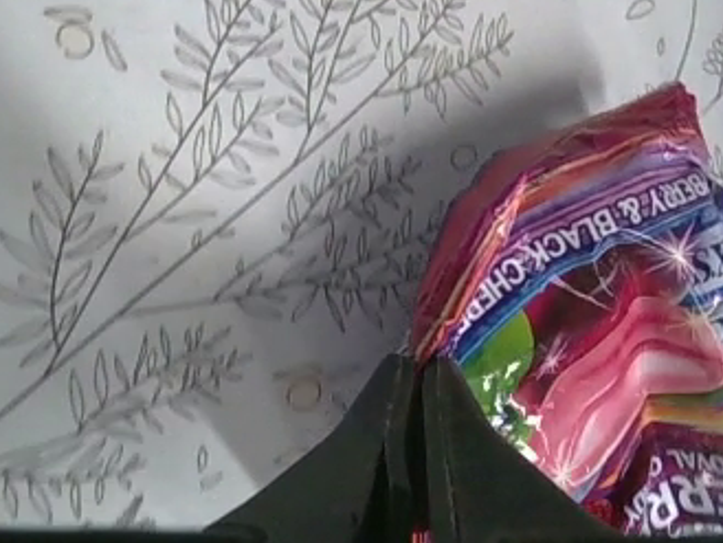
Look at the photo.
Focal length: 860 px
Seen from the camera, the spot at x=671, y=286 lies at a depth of 17 centimeters.
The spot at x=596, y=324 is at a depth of 16 centimeters.
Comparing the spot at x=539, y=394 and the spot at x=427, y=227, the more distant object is the spot at x=427, y=227.
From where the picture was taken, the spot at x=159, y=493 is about 18 centimeters away.
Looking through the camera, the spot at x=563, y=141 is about 17 centimeters away.
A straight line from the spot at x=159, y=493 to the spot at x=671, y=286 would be 11 centimeters long.
